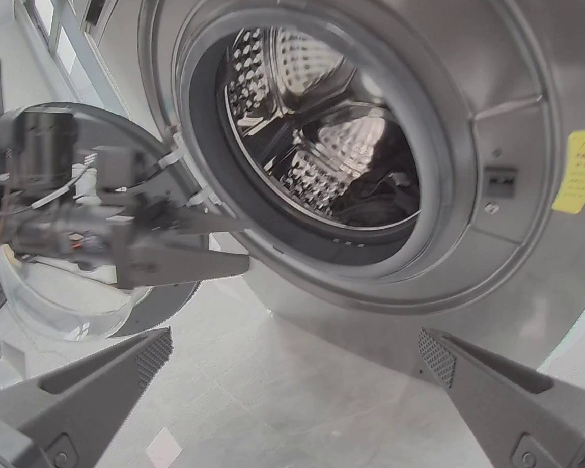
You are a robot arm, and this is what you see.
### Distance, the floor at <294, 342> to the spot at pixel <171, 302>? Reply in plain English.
A straight line from the floor at <294, 342> to the spot at pixel <171, 302> would be 0.311 m long.

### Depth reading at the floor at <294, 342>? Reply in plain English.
From the viewpoint of this photo, the floor at <294, 342> is 0.631 m away.

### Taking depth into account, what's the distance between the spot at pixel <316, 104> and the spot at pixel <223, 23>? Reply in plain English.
The distance of the spot at pixel <316, 104> from the spot at pixel <223, 23> is about 0.377 m.

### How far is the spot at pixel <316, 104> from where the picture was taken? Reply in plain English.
Seen from the camera, the spot at pixel <316, 104> lies at a depth of 0.508 m.

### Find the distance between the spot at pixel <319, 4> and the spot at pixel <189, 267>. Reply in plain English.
The direct distance between the spot at pixel <319, 4> and the spot at pixel <189, 267> works out to 0.181 m.

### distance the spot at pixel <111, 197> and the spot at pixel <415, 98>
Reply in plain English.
A string stretched from the spot at pixel <111, 197> to the spot at pixel <415, 98> would measure 0.220 m.

